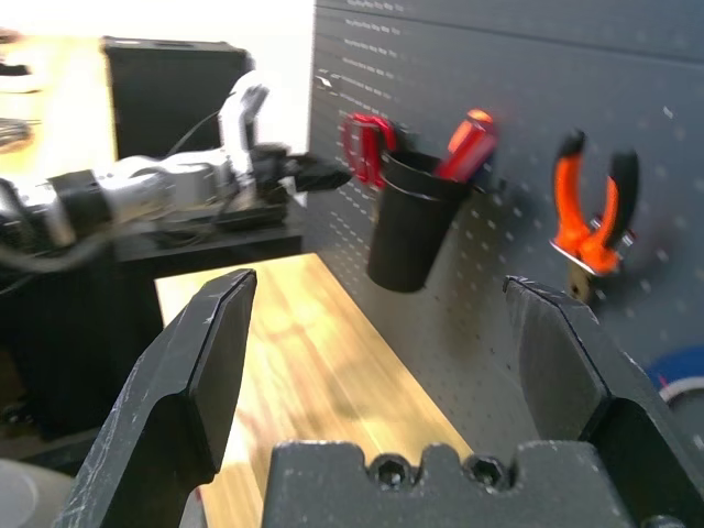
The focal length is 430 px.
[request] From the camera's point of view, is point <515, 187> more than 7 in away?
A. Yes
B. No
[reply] A.
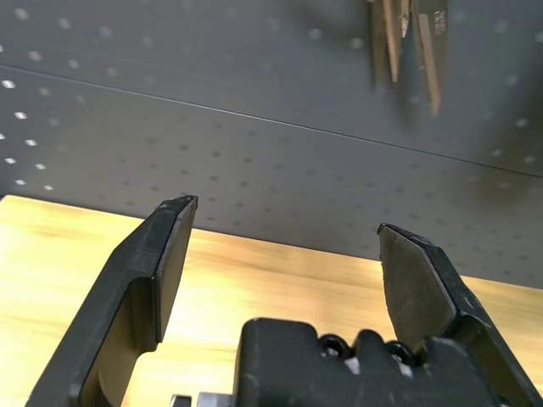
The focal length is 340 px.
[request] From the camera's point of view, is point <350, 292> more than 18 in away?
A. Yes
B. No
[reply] B.
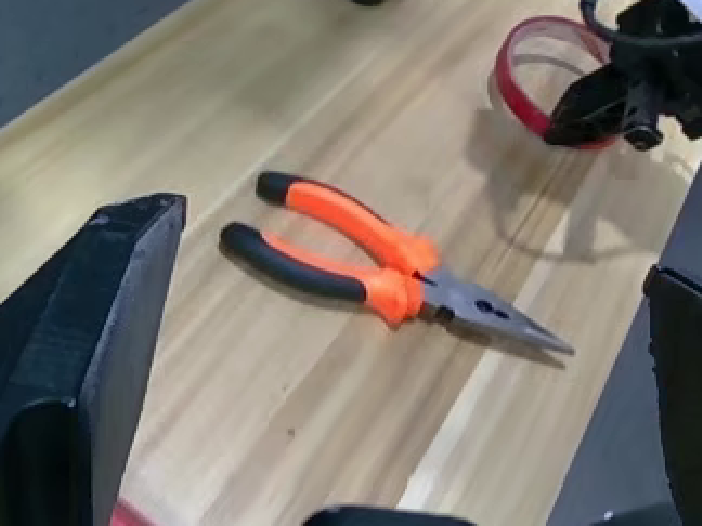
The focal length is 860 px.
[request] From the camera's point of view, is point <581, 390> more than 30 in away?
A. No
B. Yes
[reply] A.
